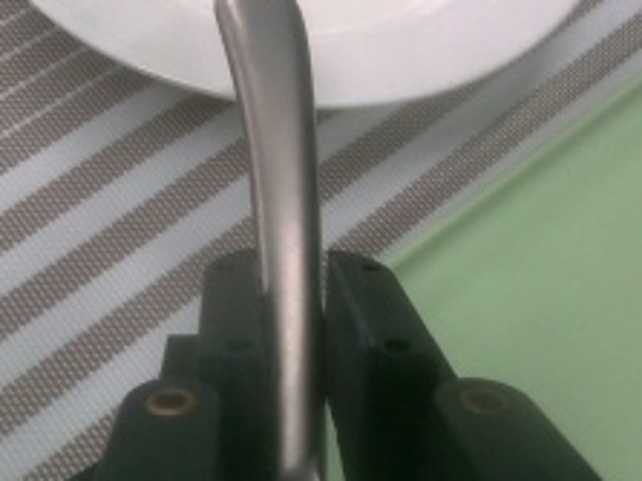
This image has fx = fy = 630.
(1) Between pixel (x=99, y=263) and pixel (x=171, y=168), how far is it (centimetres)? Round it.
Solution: 4
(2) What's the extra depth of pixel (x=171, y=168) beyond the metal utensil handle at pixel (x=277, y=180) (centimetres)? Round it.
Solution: 9
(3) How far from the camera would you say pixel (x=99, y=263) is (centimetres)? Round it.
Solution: 17
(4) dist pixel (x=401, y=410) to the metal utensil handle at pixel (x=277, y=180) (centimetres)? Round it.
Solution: 4
